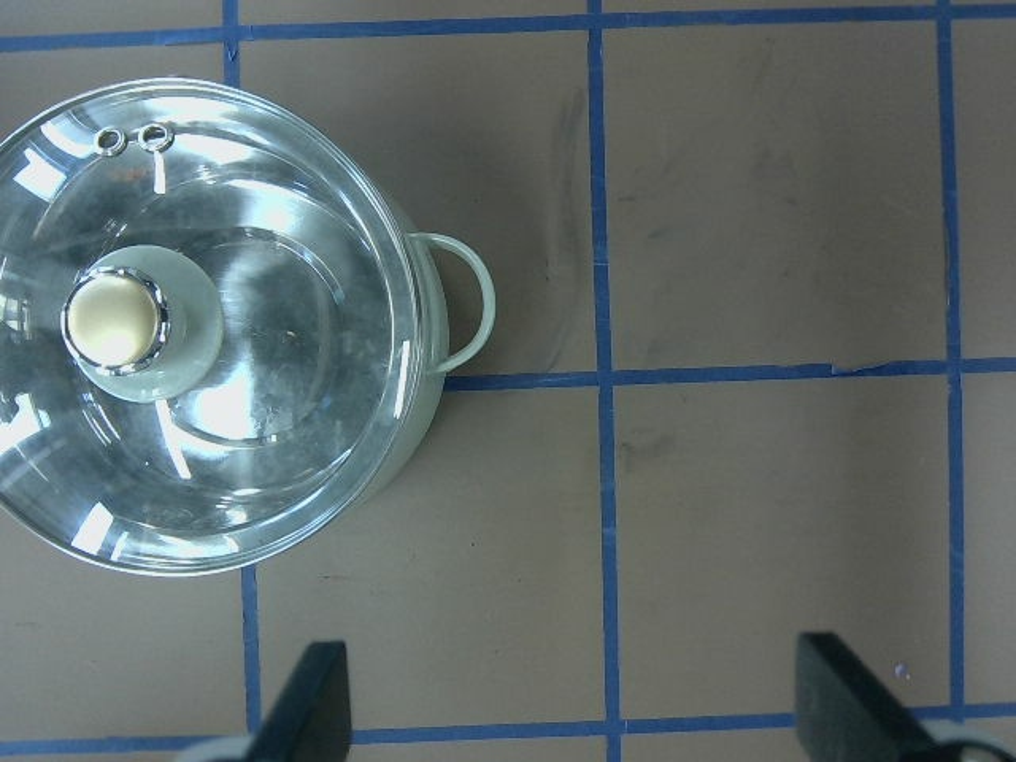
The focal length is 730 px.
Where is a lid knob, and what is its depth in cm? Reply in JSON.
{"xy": [115, 313], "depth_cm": 29.7}
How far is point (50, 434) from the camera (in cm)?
38.7
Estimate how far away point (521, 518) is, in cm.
49.4
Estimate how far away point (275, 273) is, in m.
0.447
